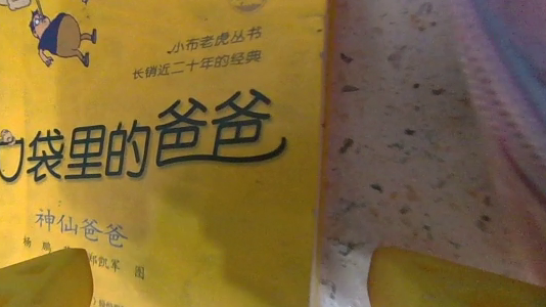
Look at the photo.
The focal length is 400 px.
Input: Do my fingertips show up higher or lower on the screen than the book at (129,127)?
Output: lower
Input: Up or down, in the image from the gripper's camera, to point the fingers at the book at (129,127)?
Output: up
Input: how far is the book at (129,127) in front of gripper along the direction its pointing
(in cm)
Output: 2.7 centimeters
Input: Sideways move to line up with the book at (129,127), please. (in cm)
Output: 2.7 centimeters to the left
